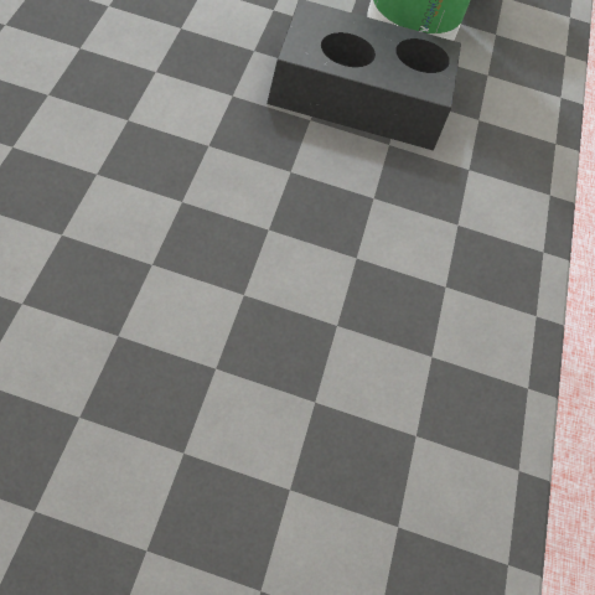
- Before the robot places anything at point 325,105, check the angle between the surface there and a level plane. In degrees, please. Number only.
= 90
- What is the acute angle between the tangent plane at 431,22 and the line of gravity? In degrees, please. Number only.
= 0
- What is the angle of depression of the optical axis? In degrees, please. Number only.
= 49
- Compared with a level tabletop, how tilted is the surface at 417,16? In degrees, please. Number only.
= 90
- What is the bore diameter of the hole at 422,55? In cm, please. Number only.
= 3.6
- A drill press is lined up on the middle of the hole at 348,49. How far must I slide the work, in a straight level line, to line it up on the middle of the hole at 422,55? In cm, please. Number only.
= 5.0
